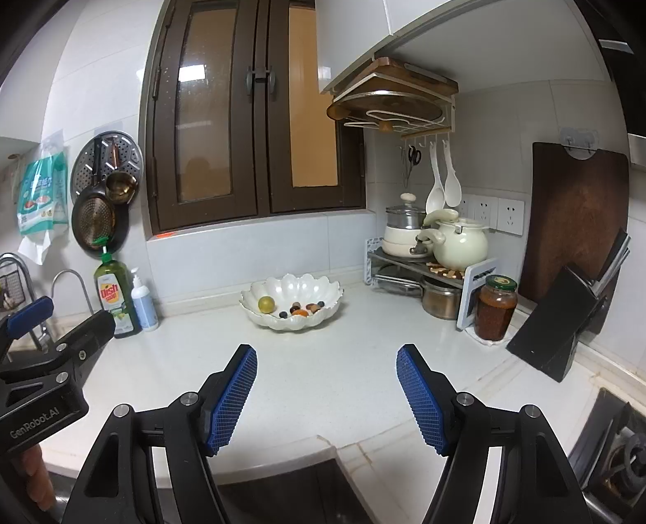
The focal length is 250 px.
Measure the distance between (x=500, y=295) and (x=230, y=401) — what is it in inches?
23.13

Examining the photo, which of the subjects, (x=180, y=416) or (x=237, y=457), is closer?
(x=180, y=416)

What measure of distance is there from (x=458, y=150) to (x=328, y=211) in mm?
497

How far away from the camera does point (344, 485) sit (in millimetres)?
270

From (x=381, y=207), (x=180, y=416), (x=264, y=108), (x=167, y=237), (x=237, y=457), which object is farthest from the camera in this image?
(x=381, y=207)

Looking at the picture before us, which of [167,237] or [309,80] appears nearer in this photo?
[167,237]

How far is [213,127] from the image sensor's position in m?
0.699

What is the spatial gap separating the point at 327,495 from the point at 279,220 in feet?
2.399

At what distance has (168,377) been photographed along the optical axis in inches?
16.98

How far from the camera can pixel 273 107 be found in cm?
73.6

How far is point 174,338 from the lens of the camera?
579 mm

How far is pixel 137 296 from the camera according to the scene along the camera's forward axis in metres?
0.575

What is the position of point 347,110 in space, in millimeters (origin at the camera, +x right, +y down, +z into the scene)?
(62, -403, 585)

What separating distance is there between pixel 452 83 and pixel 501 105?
16.3 centimetres

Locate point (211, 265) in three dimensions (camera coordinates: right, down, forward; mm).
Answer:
(-347, 7, 737)

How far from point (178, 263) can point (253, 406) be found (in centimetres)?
51.7

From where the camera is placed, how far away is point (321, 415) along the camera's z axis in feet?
1.174

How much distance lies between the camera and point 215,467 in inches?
9.76

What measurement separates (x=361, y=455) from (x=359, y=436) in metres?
0.037

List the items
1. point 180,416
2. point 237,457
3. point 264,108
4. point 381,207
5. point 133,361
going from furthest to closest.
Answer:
point 381,207, point 264,108, point 133,361, point 237,457, point 180,416

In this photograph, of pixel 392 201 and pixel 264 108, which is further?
pixel 392 201

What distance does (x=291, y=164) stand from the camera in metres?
0.817

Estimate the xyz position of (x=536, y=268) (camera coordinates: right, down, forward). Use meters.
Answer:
(0.520, 0.005, 0.458)
